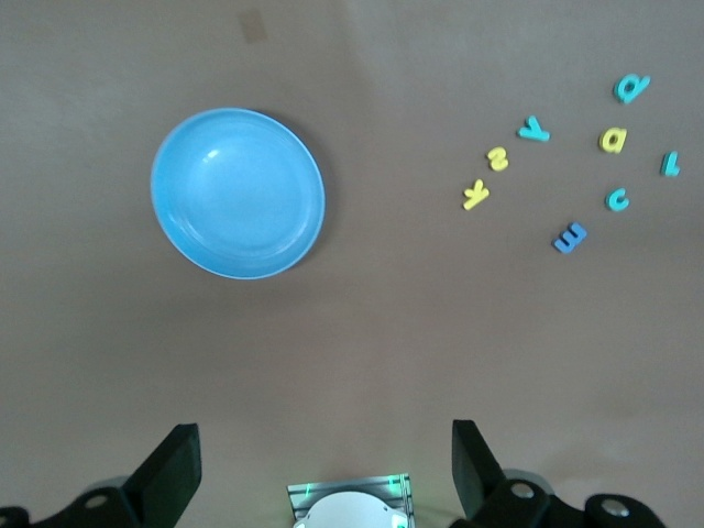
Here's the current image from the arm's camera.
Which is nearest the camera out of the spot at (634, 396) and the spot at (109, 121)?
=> Should be the spot at (109, 121).
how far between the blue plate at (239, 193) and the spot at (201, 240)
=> I'd say 7.6 cm.
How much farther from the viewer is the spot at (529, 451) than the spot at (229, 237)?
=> My estimate is 13.0 cm.
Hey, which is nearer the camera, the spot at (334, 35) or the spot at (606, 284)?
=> The spot at (334, 35).
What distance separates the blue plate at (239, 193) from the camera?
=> Its depth is about 50.3 cm.
